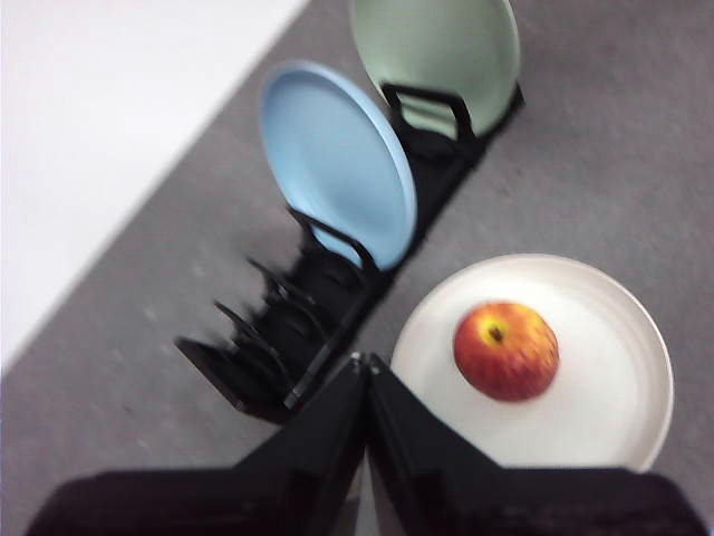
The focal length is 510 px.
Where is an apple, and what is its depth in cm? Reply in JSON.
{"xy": [507, 357], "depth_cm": 34.5}
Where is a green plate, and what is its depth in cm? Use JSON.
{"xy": [447, 45], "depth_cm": 48.9}
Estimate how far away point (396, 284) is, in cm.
49.8
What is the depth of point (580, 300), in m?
0.396
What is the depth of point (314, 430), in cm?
9.0
